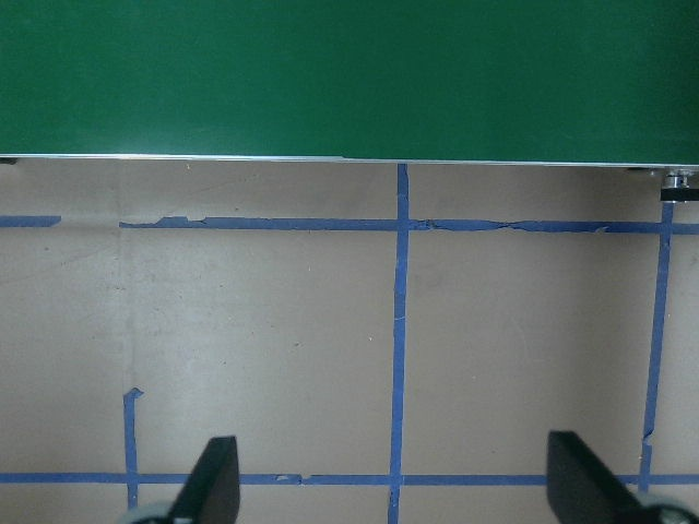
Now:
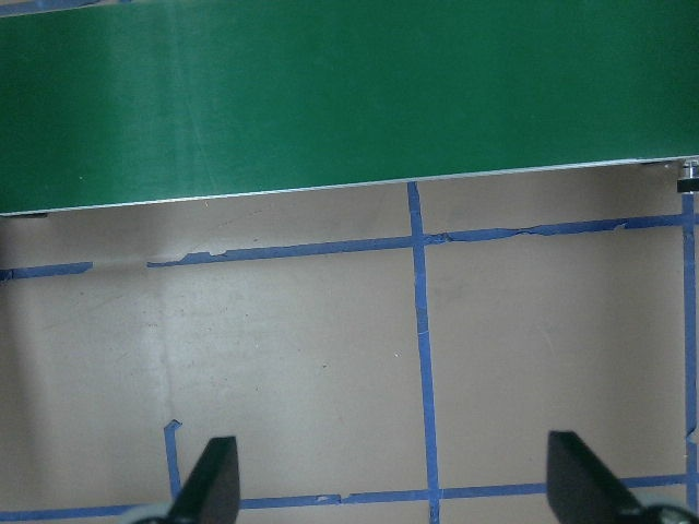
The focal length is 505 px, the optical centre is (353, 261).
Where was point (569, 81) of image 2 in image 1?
[571, 77]
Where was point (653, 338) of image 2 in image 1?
[622, 342]
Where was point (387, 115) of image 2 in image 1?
[387, 91]
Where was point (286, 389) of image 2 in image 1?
[255, 364]
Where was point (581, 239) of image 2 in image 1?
[563, 238]
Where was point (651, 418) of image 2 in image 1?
[612, 419]
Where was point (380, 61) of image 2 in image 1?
[385, 35]
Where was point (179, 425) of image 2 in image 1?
[140, 393]
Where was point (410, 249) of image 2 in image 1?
[394, 233]
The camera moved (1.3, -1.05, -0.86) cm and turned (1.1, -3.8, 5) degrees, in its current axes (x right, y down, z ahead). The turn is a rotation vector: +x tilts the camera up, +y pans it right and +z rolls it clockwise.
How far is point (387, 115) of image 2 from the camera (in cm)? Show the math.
In image 1: (387, 91)
Lens distortion: small
With the camera's turn undone = (387, 91) rotated by (-1.1, 3.8, -5) degrees = (406, 97)
Parallax in x = 406 − 387 = 19 px
Pixels from centre = 406 − 353 = 53 px
Depth = (focal length × move right − pixels from centre × move ahead) ÷ parallax = (505 × 1.3 − 53 × (-0.86)) ÷ 19 = (656.5 − (-45.58)) ÷ 19 = 702.08 ÷ 19 = 37.0 cm
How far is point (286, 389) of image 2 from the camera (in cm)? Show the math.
In image 1: (255, 364)
Lens distortion: small
With the camera's turn undone = (255, 364) rotated by (-1.1, 3.8, -5) degrees = (299, 380)
Parallax in x = 299 − 286 = 13 px
Pixels from centre = 299 − 353 = -54 px
Depth = (focal length × move right − pixels from centre × move ahead) ÷ parallax = (505 × 1.3 − (-54) × (-0.86)) ÷ 13 = (656.5 − 46.44) ÷ 13 = 610.06 ÷ 13 = 46.9 cm
